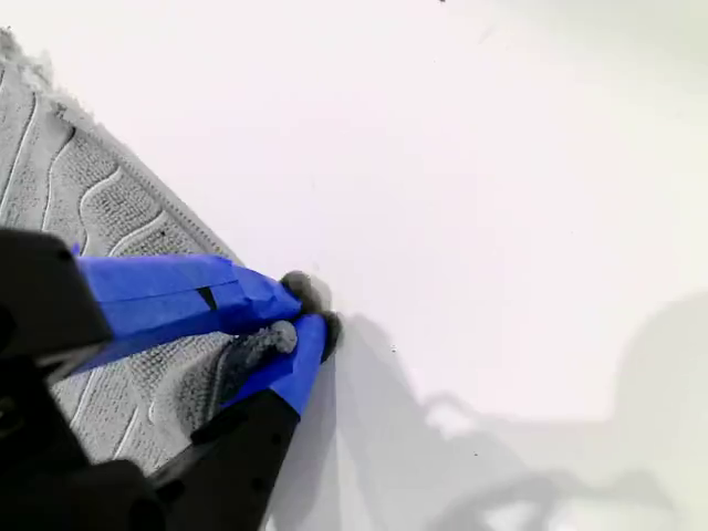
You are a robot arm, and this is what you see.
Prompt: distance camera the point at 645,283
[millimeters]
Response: 125 mm

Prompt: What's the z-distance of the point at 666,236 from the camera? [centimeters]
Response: 12.4 cm

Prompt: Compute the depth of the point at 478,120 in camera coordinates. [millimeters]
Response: 139 mm

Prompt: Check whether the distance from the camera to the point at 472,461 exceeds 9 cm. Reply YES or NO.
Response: YES

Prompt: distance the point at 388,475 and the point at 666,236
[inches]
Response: 3.8 in

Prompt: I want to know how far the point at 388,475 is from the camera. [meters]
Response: 0.144 m

